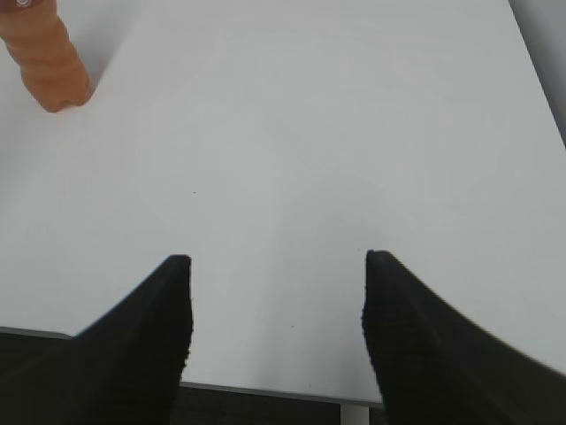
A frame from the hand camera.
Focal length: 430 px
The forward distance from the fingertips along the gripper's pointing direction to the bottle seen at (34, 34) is 321 mm.
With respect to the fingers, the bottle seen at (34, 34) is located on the left.
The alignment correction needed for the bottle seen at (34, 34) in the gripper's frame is 214 mm left and 43 mm up.
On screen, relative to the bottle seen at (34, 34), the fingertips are lower.
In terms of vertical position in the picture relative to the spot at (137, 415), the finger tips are further up.
